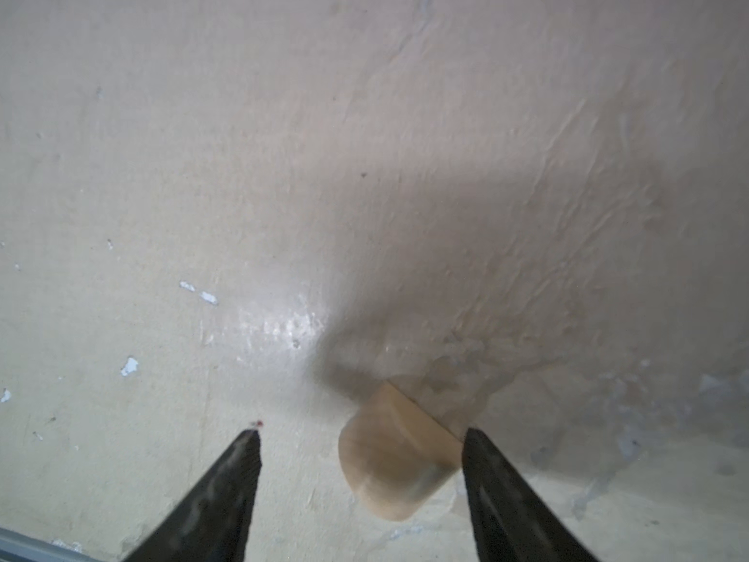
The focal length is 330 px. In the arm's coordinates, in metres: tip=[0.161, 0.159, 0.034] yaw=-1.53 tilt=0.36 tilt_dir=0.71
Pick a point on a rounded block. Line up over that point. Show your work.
Rounded block: pixel (393, 459)
Where the gripper would land: (367, 426)
Error right in the picture ≈ 0.009 m
Error up in the picture ≈ -0.006 m
Picture right, in the arm's axes = (cos(yaw), sin(yaw)) = (cos(-1.53), sin(-1.53)) = (0.041, -0.999)
Picture up, in the arm's axes = (-sin(yaw), cos(yaw)) = (0.999, 0.041)
Move = error right · picture right + error up · picture up = 0.009 · (0.041, -0.999) + (-0.006) · (0.999, 0.041) = (-0.006, -0.009) m
Goal = tip + move = (0.161, 0.159) + (-0.006, -0.009) = (0.155, 0.150) m
Length of the move = √((-0.006)² + (-0.009)²) = 0.011 m
Lined up already (within 0.02 m)? 0.011 < 0.02, so yes
